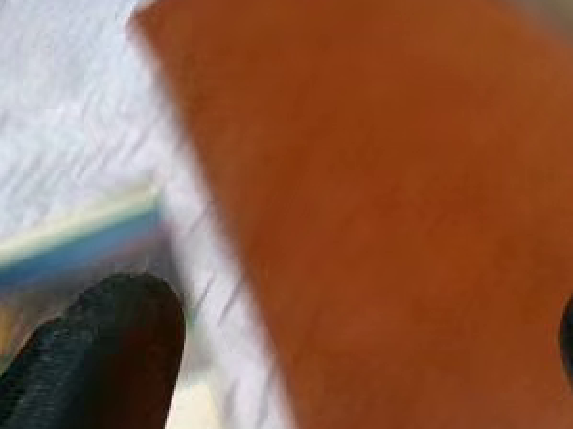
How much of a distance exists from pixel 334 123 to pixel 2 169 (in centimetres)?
29.3

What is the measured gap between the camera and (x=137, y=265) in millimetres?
449

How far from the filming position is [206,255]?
17.81 inches

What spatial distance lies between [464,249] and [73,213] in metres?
0.295

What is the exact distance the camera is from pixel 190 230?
0.471m

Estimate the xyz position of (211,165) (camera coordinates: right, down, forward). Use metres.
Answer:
(-0.037, -0.024, 0.394)

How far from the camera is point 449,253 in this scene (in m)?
0.291

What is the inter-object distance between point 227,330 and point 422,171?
145 mm

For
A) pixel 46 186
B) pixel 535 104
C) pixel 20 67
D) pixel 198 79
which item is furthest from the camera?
pixel 20 67

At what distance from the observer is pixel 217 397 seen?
1.239ft

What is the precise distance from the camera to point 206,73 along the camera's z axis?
0.449 m

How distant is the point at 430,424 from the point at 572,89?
0.615 ft

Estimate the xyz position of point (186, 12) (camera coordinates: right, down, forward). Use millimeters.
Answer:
(-64, -130, 513)

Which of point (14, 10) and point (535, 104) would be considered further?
point (14, 10)

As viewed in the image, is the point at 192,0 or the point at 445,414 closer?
the point at 445,414

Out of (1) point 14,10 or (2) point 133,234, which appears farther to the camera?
(1) point 14,10

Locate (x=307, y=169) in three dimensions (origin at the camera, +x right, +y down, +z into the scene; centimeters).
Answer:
(1.0, -2.0, 35.3)

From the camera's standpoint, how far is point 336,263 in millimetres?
307

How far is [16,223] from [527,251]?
345 mm

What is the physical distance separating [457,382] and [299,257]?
0.297 feet

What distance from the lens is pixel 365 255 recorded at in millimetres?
304

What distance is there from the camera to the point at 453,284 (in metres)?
0.281

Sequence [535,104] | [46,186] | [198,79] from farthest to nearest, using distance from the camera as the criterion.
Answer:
[46,186]
[198,79]
[535,104]
